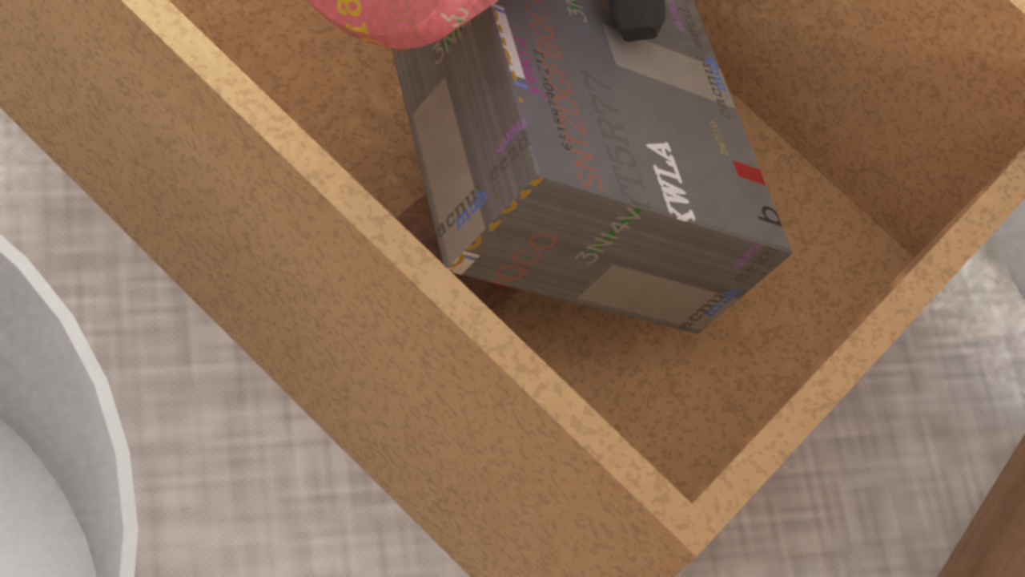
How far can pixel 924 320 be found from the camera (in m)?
0.561

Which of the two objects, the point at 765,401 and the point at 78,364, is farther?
the point at 765,401

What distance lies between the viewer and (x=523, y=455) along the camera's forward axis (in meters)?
0.408

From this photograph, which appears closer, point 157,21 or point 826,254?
point 157,21

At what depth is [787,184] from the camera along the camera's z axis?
0.568 metres

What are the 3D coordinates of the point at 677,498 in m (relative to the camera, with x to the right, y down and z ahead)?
(0.038, 0.048, 0.382)

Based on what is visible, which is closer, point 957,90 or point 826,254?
point 957,90

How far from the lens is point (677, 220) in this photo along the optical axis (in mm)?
459

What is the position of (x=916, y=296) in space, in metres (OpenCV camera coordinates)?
(0.102, 0.002, 0.420)

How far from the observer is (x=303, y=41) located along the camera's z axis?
1.804 ft

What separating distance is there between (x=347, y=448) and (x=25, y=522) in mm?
93

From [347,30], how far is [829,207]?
0.689ft

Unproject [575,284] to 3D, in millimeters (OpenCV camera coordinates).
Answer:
(18, -1, 474)

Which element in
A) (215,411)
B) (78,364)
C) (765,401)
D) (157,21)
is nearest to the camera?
(78,364)

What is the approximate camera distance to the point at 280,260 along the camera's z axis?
438 millimetres

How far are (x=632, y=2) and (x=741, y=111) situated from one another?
101 mm

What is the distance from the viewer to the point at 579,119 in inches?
17.99

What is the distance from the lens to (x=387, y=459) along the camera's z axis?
475 millimetres

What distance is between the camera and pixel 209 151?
0.426m

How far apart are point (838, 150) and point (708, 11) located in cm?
6.4

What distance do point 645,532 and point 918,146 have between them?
0.663 ft

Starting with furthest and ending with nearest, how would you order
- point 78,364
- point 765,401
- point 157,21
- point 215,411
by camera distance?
point 765,401 → point 215,411 → point 157,21 → point 78,364

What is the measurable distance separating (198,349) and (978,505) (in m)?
0.252
